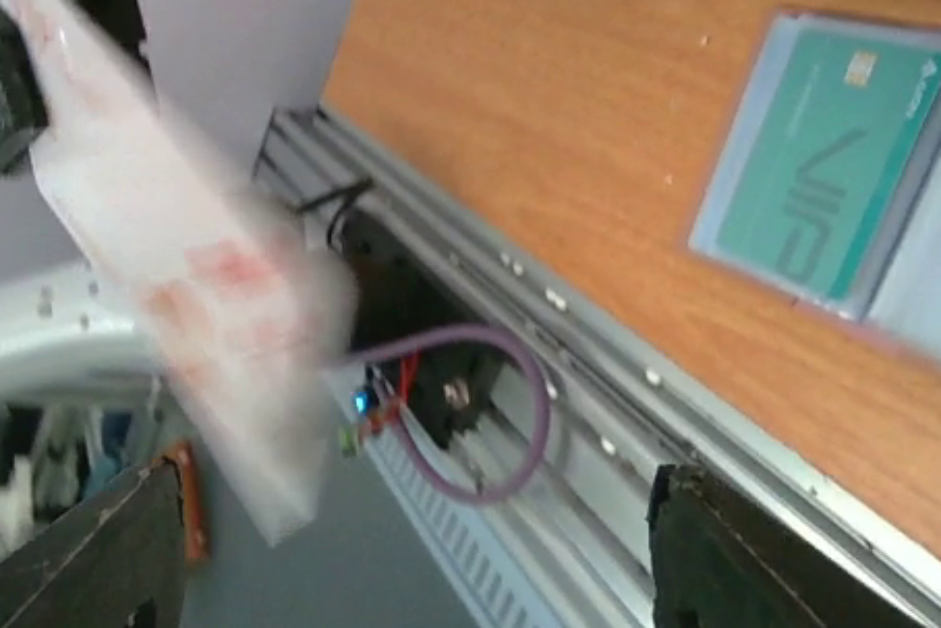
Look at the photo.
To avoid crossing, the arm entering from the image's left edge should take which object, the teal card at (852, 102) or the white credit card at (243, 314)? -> the white credit card
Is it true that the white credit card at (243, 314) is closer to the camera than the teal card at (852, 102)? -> yes
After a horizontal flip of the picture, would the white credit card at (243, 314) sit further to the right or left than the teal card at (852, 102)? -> right
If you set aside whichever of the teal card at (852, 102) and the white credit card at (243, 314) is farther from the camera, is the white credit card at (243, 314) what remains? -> yes
